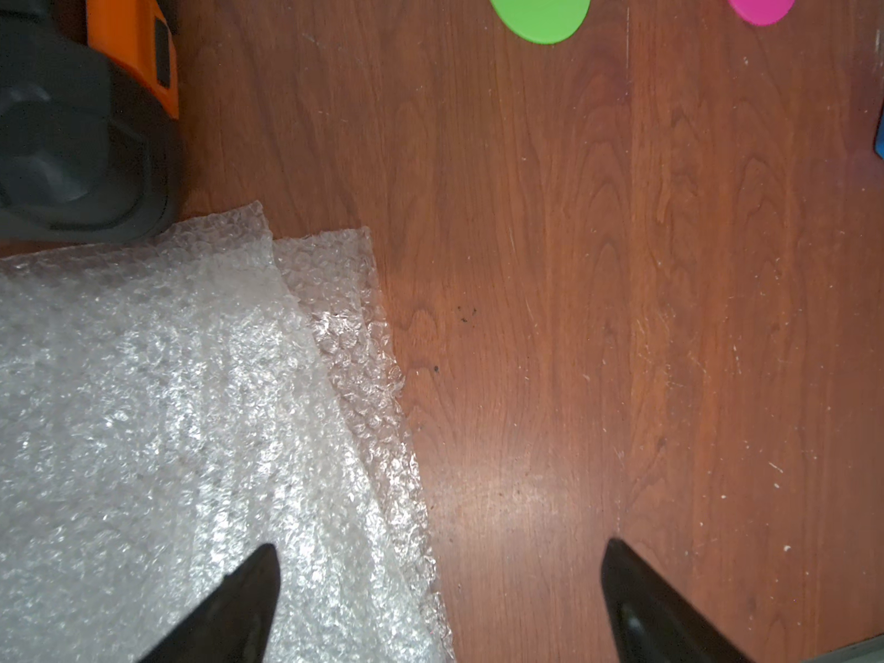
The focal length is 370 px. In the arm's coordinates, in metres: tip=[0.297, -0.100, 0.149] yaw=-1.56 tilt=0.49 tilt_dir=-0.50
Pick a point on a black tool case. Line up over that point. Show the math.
Black tool case: pixel (26, 127)
Spot straight below the gripper: (390, 420)
Gap right in the image: about -0.118 m
Gap up in the image: about 0.112 m
Image right, in the arm's axes = (cos(yaw), sin(yaw)) = (cos(-1.56), sin(-1.56)) = (0.011, -1.000)
Image up, in the arm's axes = (-sin(yaw), cos(yaw)) = (1.000, 0.011)
Move = gap right * image right + gap up * image up = -0.118 * (0.011, -1.000) + 0.112 * (1.000, 0.011) = (0.111, 0.119) m
New position = tip + move = (0.297, -0.100) + (0.111, 0.119) = (0.408, 0.019) m
Length of the move = sqrt(0.111^2 + 0.119^2) = 0.163 m
Already lined up (within 0.02 m)? 0.163 >= 0.02, so no
